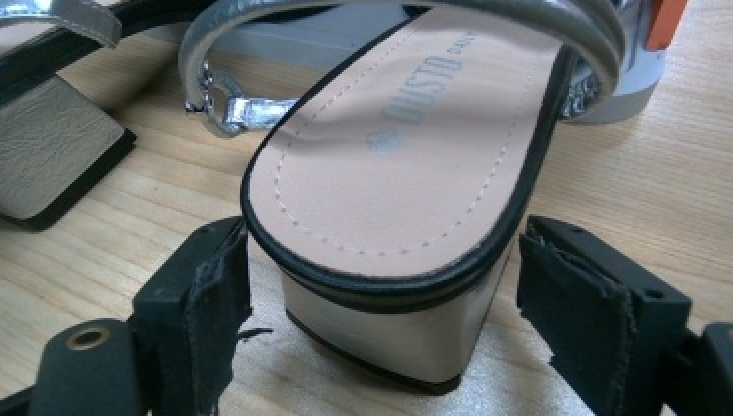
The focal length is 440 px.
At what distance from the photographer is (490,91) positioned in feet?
0.316

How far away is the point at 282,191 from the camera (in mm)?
84

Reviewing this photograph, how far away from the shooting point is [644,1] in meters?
0.165

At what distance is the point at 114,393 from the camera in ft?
0.162

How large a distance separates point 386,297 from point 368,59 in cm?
6.5

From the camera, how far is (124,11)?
0.490ft

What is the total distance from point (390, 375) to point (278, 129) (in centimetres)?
6.4

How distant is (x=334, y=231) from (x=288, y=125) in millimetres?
31

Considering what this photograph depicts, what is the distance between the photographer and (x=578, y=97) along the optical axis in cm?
9.5

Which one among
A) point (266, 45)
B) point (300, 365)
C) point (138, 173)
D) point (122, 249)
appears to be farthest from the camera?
point (266, 45)

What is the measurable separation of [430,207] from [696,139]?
0.401ft

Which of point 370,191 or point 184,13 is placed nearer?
point 370,191

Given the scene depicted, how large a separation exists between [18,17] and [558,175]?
16.3cm

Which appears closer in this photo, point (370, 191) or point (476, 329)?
point (370, 191)

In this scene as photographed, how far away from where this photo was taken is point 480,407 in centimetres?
10.3

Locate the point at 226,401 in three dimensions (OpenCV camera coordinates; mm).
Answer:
(-36, 49, 107)

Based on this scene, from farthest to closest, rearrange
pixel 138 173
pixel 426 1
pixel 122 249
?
pixel 138 173
pixel 122 249
pixel 426 1

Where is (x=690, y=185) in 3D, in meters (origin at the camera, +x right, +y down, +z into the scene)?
(0.099, -0.007, 0.137)

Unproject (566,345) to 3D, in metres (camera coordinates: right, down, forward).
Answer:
(0.036, 0.025, 0.079)

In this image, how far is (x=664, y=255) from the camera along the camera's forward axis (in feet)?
0.406

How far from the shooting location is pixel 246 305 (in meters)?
0.086

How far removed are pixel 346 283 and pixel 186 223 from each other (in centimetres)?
9.2
